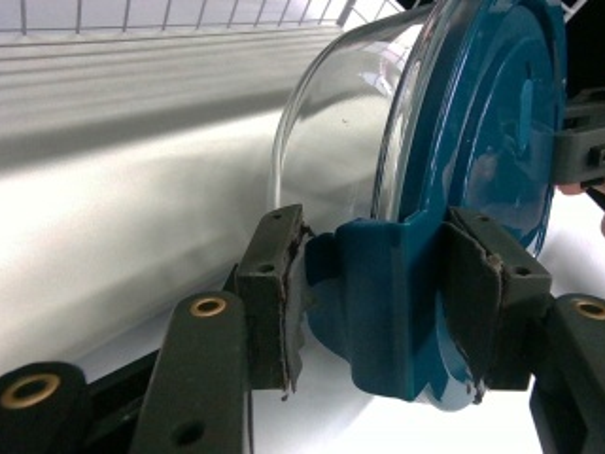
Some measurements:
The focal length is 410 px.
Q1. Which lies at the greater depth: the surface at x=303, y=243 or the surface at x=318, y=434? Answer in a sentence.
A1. I'd go with the surface at x=318, y=434.

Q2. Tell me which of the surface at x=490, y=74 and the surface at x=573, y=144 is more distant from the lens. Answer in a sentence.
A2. The surface at x=573, y=144 is the farther one.

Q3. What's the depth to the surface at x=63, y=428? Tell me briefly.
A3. Depth: 2.1 inches.

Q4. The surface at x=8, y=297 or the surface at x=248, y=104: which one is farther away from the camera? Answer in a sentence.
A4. The surface at x=248, y=104 is the more distant one.

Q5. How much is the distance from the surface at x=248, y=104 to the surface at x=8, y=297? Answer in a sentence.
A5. My estimate is 6.5 inches.

